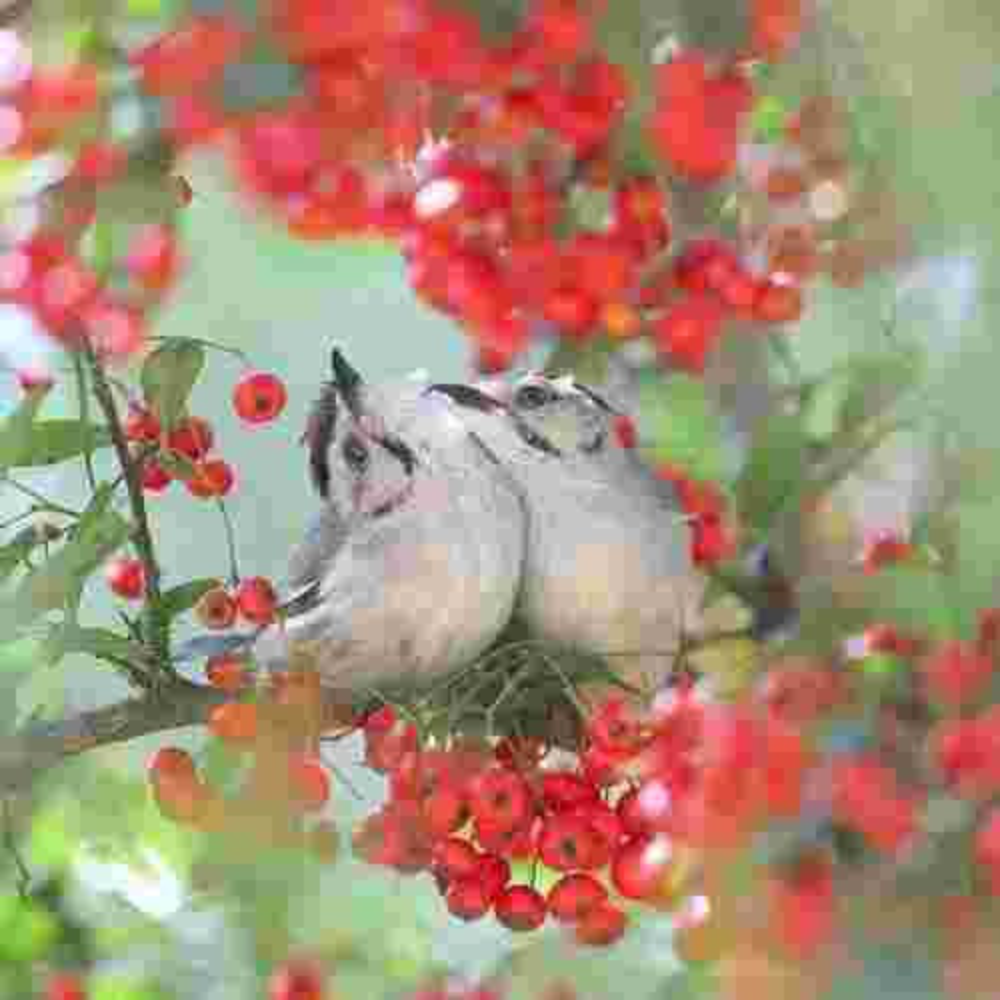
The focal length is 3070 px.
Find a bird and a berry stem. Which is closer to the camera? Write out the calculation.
Bird: pixel (397, 543), depth ≈ 55.8 cm
Berry stem: pixel (143, 521), depth ≈ 46.6 cm
Comparison: 46.6 < 55.8
Answer: berry stem
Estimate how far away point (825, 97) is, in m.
0.399
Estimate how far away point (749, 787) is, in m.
0.334
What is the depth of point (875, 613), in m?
0.345
